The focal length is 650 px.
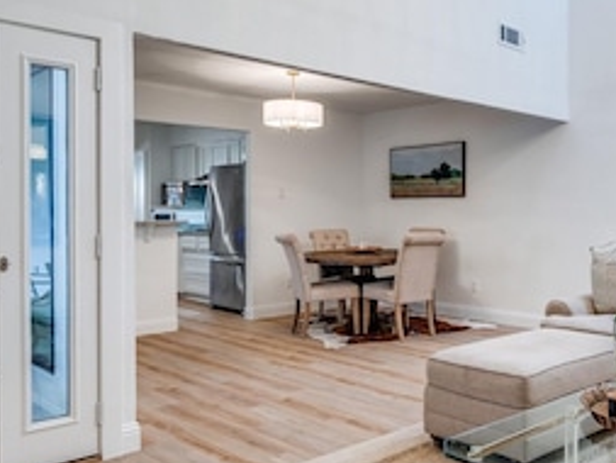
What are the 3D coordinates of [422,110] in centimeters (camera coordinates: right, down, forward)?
(130, -133, 709)

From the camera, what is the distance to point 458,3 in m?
4.85

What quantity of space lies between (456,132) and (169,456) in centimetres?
458

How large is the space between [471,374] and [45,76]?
2.32 meters

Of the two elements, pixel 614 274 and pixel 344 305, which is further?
pixel 344 305

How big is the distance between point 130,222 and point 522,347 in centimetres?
199

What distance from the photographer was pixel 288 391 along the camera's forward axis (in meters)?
4.27

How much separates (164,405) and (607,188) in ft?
12.9

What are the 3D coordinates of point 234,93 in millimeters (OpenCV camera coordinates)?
(-643, -1373, 6801)

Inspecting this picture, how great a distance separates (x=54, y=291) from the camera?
10.7ft

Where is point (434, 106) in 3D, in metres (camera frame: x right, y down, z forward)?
(1.40, -1.35, 6.88)

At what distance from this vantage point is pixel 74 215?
325cm

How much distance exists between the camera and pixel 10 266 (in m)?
3.13

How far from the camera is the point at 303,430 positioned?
3.51 metres

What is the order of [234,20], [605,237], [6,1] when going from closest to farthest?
[6,1]
[234,20]
[605,237]

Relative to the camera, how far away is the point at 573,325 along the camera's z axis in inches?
140

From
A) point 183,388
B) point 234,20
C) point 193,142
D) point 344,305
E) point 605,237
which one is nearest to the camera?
point 234,20

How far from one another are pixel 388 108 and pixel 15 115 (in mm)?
4782

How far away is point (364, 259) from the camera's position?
5.87 meters

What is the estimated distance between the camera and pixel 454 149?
6.73 meters

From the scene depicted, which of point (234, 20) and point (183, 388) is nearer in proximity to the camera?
point (234, 20)

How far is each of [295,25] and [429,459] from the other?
2489 mm
